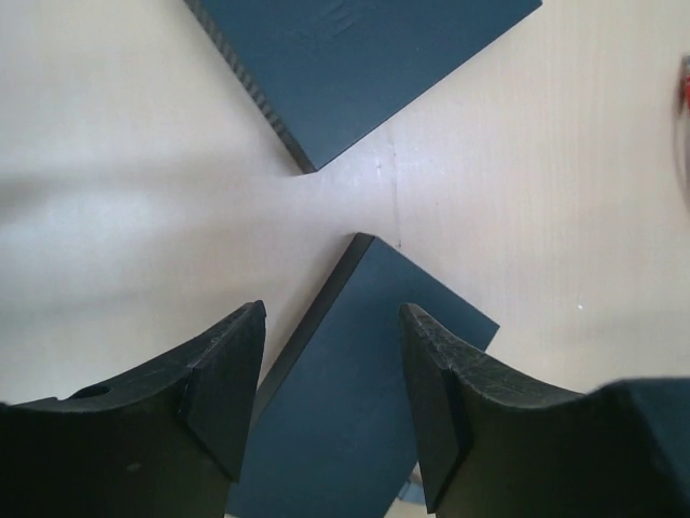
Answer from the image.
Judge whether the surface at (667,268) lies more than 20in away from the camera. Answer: nope
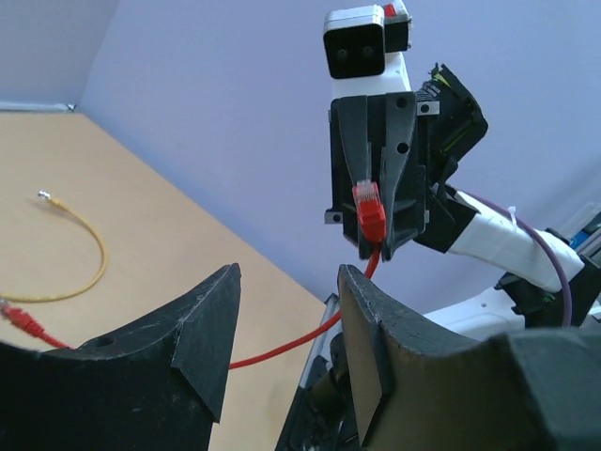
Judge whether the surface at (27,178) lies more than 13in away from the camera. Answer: yep
